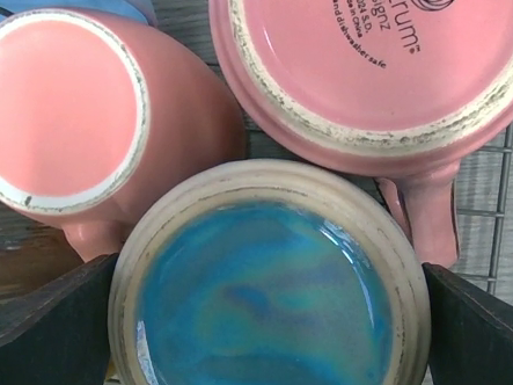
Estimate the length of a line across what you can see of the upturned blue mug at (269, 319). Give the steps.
Real span ≈ 8.1 cm
Edges: (108, 332), (429, 307)
Span in the image = √((429 - 108)² + (332 - 307)²) = 322 px
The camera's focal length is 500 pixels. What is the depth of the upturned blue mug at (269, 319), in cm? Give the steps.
Depth = focal length × real span / span in the image = 500 × 8.1 / 322 = 12.6 cm
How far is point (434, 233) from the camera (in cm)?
15.6
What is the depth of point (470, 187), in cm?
25.1
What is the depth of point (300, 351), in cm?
12.3
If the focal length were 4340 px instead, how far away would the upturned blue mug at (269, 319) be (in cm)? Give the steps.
Depth = focal length × real span / span in the image = 4340 × 8.1 / 322 = 109.2 cm
